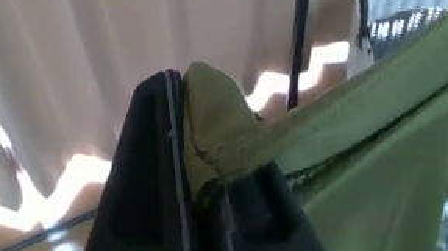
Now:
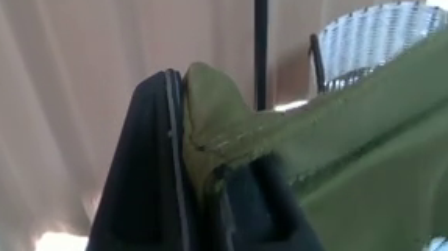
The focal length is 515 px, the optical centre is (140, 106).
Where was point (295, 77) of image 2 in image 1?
[337, 18]
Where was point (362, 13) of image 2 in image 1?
out of view
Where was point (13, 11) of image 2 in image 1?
out of view
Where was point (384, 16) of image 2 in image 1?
out of view
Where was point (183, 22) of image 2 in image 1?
out of view
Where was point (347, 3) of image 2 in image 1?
out of view
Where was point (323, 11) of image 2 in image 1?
out of view
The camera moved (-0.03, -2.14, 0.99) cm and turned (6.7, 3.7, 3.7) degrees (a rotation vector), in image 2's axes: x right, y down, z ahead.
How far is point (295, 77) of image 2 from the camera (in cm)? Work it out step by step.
Match in image 1: (337, 18)
Lens distortion: small
Corrected for the turn = (337, 18) rotated by (-6.7, -3.7, -3.7) degrees = (293, 69)
Shift in y = 69 - 77 = -8 px, too small to triangulate
Depth by eye ≈ 132.1 cm
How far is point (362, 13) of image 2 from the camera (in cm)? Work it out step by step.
Match in image 1: out of view, so can't triangulate
Depth by eye ≈ 100.4 cm
